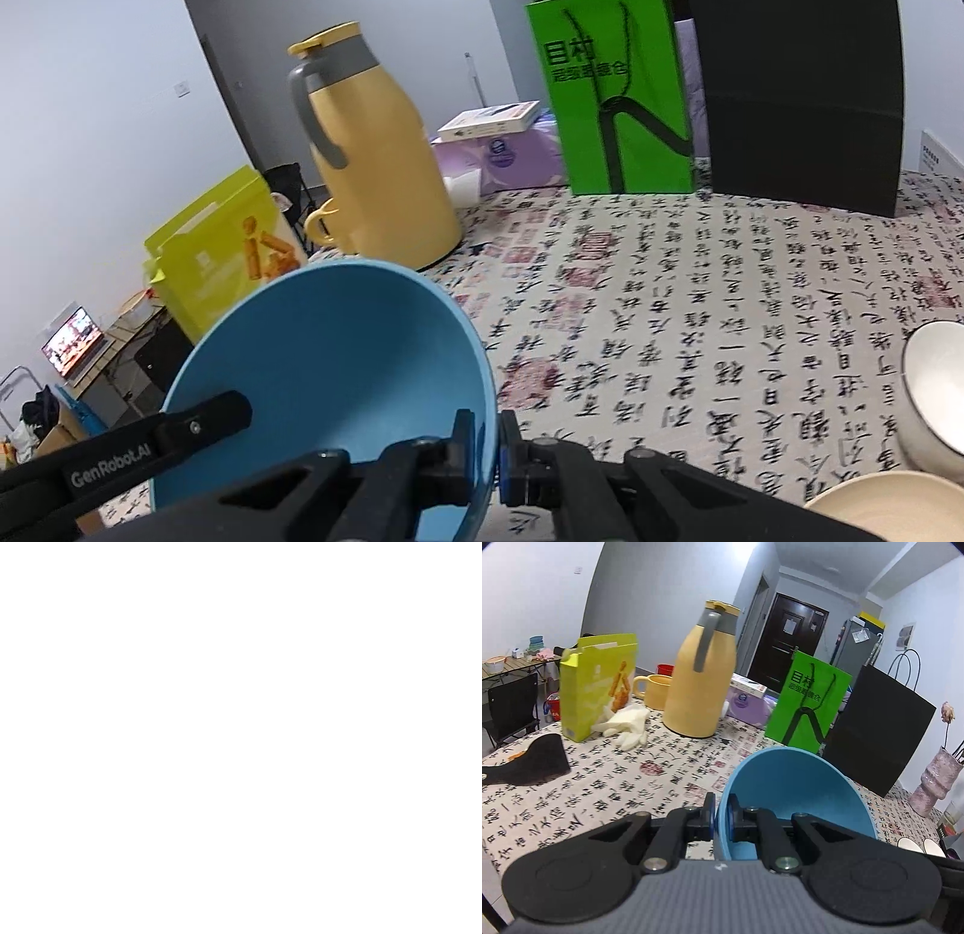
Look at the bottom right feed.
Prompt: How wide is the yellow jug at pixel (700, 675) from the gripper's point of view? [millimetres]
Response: 138 millimetres

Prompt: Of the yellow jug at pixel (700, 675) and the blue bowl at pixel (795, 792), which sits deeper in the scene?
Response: the yellow jug

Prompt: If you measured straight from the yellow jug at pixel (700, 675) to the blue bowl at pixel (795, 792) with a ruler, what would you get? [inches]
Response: 13.9 inches

